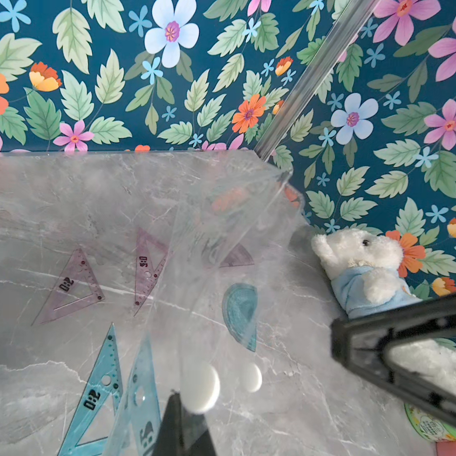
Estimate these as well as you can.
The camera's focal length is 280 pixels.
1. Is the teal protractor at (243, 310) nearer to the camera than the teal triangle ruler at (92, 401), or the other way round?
the teal triangle ruler
